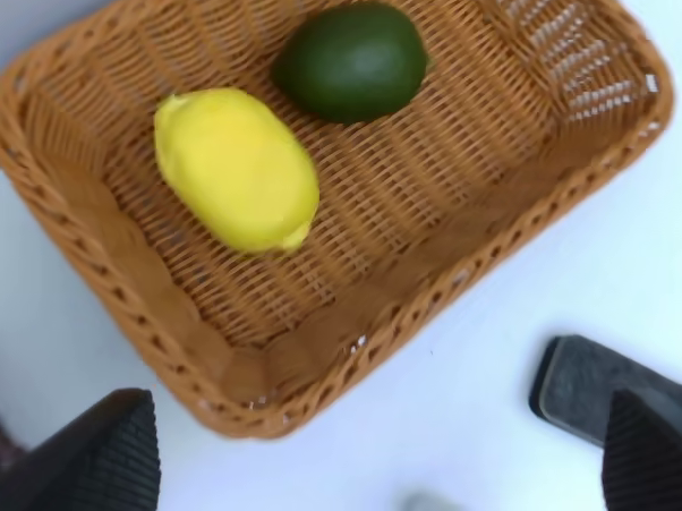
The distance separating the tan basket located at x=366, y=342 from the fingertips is 17 centimetres.
